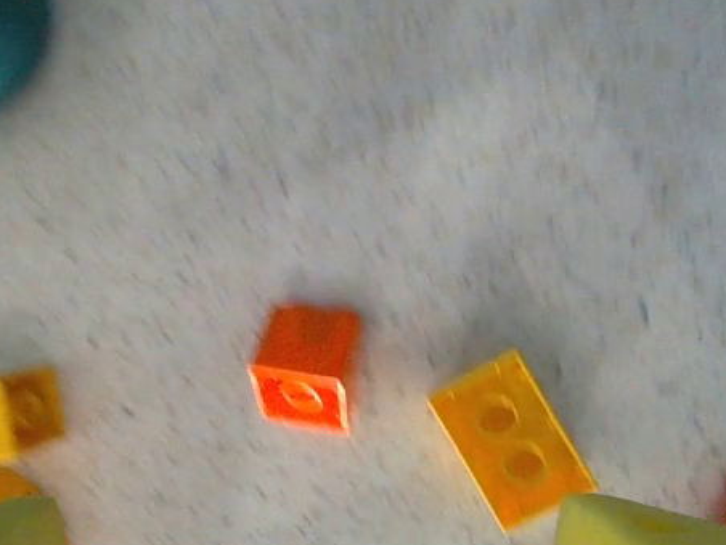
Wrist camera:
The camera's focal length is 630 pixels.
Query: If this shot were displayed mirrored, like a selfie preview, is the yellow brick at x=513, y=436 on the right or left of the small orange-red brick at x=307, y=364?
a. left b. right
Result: a.
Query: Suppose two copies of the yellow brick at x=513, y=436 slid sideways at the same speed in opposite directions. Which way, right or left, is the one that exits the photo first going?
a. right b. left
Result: a.
